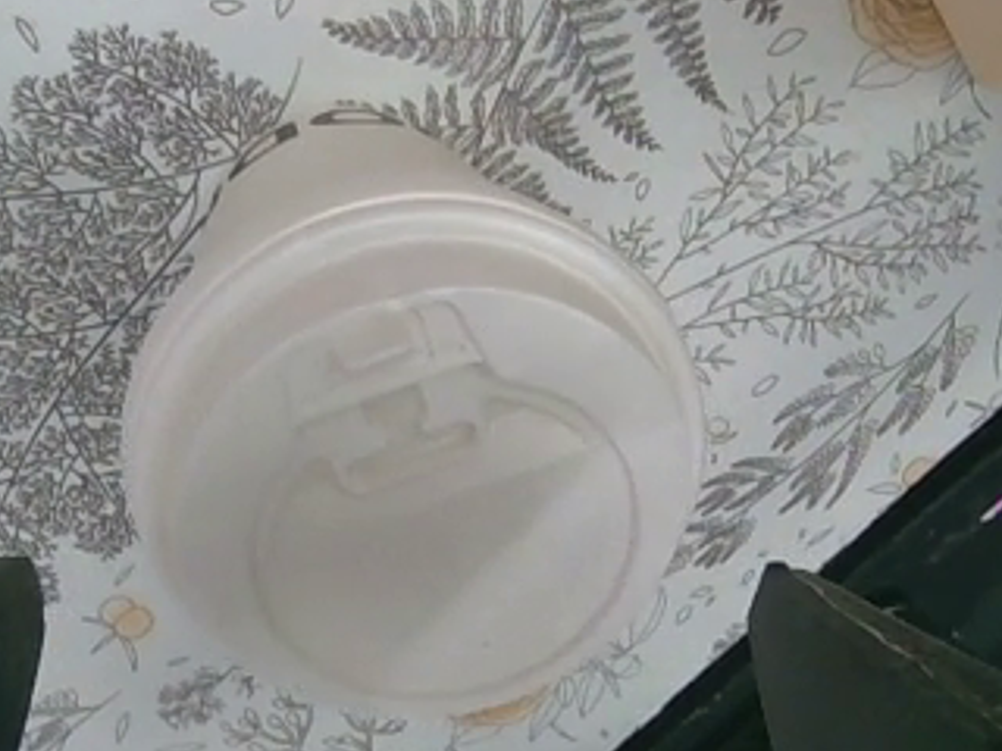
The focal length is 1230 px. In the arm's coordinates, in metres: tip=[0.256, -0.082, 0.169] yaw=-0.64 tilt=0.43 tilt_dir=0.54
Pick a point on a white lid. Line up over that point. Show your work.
White lid: pixel (414, 424)
Going straight down, the gripper lands at: (365, 481)
Offset right in the picture ≈ 0.007 m
Offset up in the picture ≈ 0.009 m
Picture right, in the arm's axes = (cos(yaw), sin(yaw)) = (cos(-0.64), sin(-0.64)) = (0.802, -0.597)
Picture up, in the arm's axes = (-sin(yaw), cos(yaw)) = (0.597, 0.802)
Move = offset right × picture right + offset up × picture up = 0.007 × (0.802, -0.597) + 0.009 × (0.597, 0.802) = (0.011, 0.003) m
Goal = tip + move = (0.256, -0.082) + (0.011, 0.003) = (0.267, -0.079) m
Distance to move = √(0.011² + 0.003²) = 0.011 m
Lined up before the move (within 0.02 m)? 0.011 < 0.02, so yes
